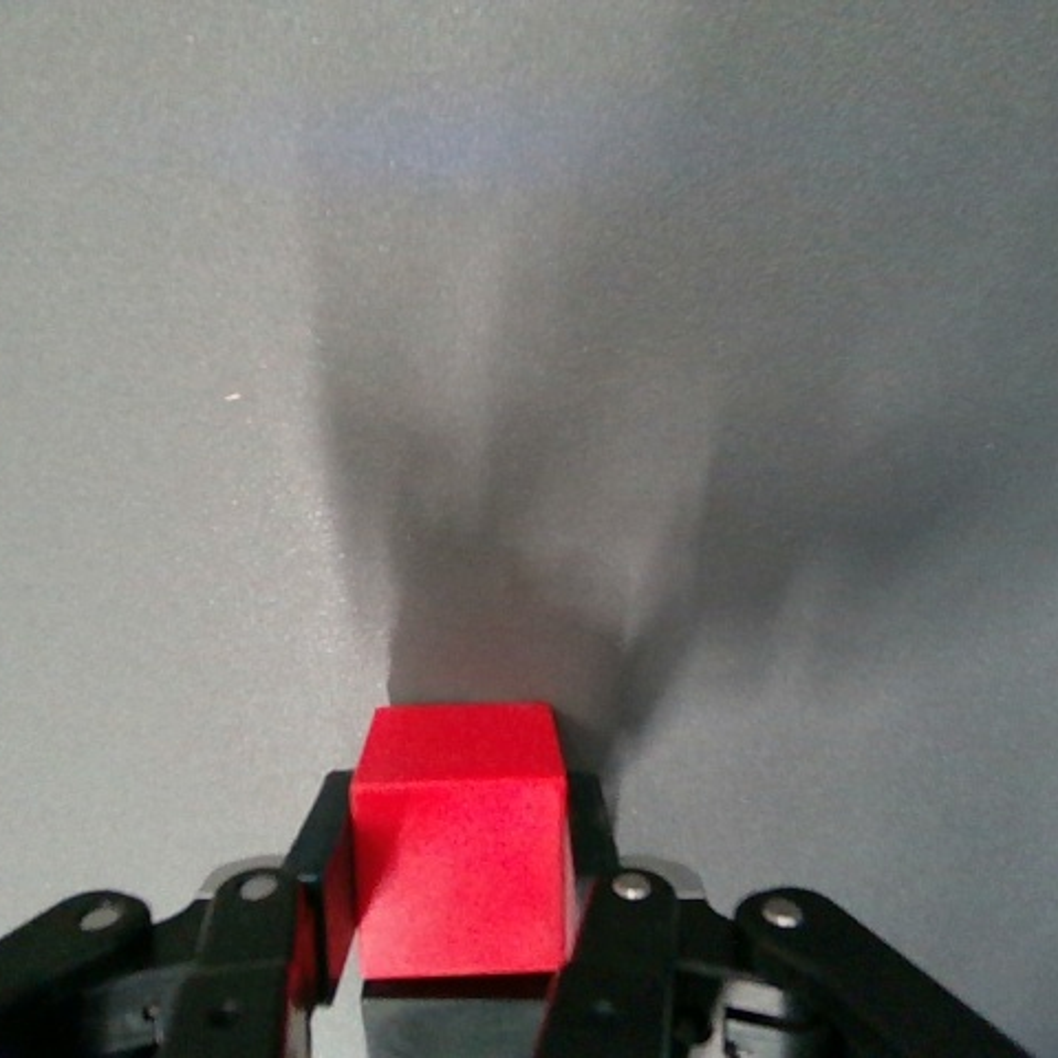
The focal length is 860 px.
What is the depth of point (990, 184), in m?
0.13
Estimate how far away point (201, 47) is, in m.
0.13
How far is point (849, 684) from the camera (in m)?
0.16
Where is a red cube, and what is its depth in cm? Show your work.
Position in the image: (463, 876)
Opposite edges: (455, 705), (467, 974)
Size in pixels = sqrt((467 - 455)^2 + (974 - 705)^2) = 269 px
Physical size: about 4.5 cm
Depth = focal length * physical size / size in pixels = 860 * 4.5 / 269 = 14.4 cm
